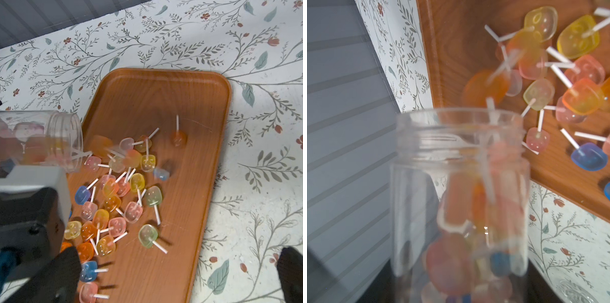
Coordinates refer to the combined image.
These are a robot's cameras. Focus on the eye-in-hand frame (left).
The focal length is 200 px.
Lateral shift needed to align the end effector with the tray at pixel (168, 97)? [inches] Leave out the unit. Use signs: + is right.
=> -0.9
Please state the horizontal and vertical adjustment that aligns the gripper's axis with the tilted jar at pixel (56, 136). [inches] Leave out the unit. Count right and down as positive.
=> (-4.0, -0.8)
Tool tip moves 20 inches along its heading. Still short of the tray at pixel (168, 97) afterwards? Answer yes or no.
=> No.
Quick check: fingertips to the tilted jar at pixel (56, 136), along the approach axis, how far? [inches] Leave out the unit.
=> 3.4
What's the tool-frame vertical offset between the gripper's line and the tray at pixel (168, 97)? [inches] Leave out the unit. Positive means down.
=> -0.3
